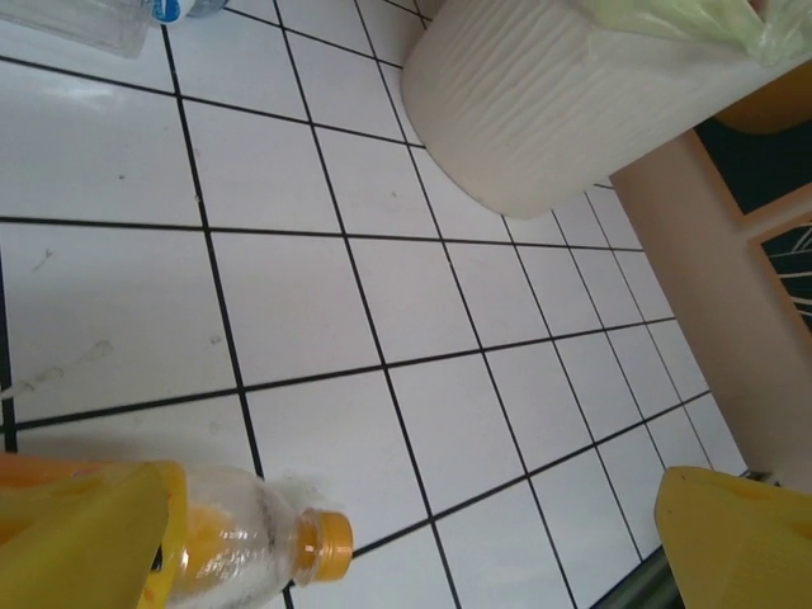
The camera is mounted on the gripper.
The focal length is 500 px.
From the hand camera's perspective, the orange bottle located at (235, 552) is offset from the gripper centerline by 9.1 cm down.
To center on the orange bottle located at (235, 552), the arm must translate left.
For the fingertips to be even with the orange bottle located at (235, 552), the arm must advance 5.5 cm.
